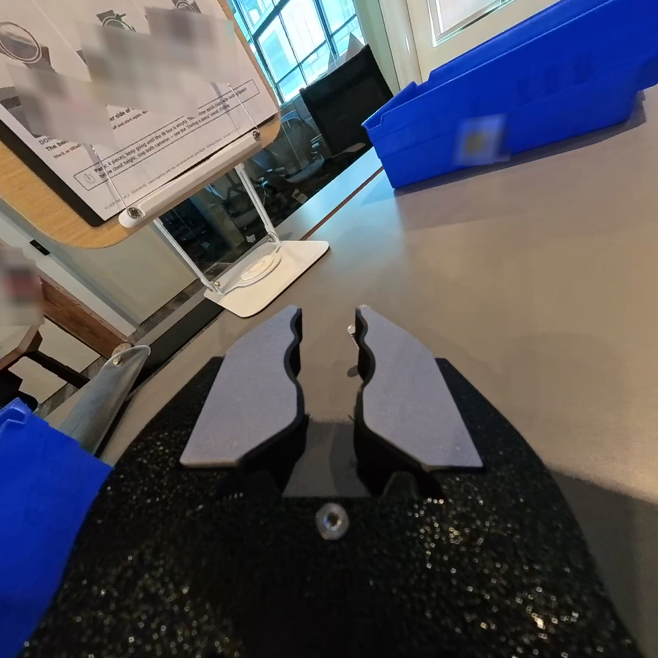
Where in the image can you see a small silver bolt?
(352,333)

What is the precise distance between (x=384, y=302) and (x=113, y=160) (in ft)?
1.087

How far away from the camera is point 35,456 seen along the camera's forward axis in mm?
163

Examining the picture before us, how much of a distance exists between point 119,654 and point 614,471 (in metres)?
0.161

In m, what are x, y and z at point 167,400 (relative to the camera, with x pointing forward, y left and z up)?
(0.305, 0.178, -0.078)

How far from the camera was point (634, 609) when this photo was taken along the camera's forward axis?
87 millimetres

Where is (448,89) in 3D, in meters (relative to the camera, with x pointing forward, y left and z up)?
(0.315, -0.136, 0.273)

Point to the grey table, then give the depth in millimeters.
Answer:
[498, 302], 195 millimeters

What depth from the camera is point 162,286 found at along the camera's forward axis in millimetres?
3423

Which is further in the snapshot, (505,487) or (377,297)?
(377,297)

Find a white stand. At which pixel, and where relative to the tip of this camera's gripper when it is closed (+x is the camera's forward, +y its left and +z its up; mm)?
(270, 277), offset (268, 87, 67)

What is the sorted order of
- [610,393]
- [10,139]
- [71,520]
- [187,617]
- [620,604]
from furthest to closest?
[10,139], [71,520], [610,393], [620,604], [187,617]

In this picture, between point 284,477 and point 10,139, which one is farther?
point 10,139

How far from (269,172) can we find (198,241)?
1.276 meters

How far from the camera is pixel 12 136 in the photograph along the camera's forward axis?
257 mm

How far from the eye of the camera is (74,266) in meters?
2.855

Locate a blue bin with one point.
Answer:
(516,117)

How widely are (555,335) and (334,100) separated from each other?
1.717 metres

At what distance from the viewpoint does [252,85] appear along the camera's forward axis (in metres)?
0.377

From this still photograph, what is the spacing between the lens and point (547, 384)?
144 mm

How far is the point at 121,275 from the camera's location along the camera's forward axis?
3.133m
